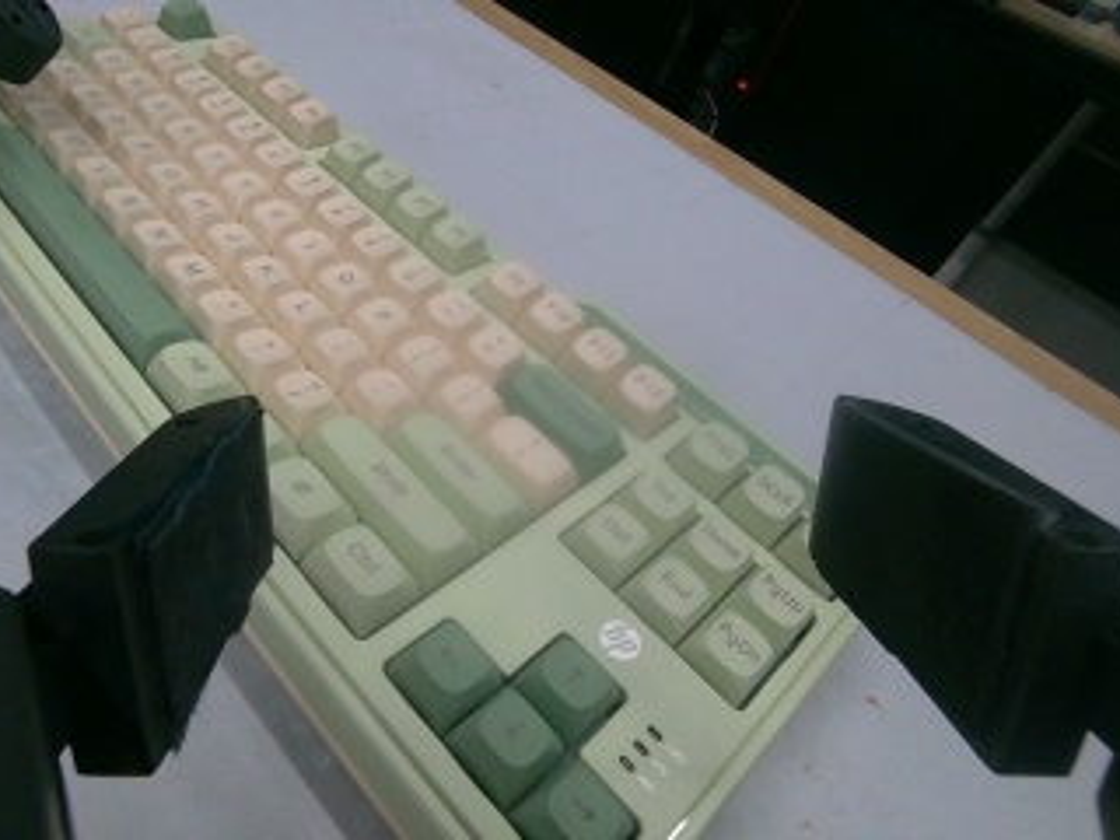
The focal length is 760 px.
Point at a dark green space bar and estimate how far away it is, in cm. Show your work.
Position in the image: (145, 323)
Endpoints: (53, 259), (99, 222)
Size in pixels = √((99 - 53)² + (259 - 222)²) = 59 px
Physical size ≈ 1.7 cm
Depth = focal length · physical size / size in pixels = 760 · 1.7 / 59 = 21.9 cm
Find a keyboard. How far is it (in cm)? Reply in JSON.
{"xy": [551, 624], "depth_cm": 17.5}
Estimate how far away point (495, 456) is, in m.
0.200
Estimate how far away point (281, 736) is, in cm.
16.5
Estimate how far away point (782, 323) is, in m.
0.351
